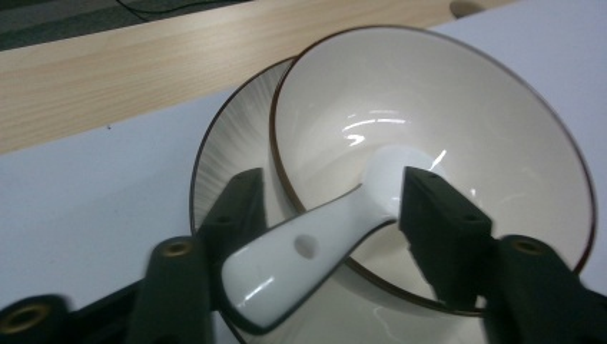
* **nearest to cam (the spot at column 95, row 261|the spot at column 272, row 25):** spot at column 95, row 261
* **range to the spot at column 294, row 93 (centimeters):** 12.1
* **distant one of the spot at column 311, row 277, the spot at column 100, row 217:** spot at column 100, row 217
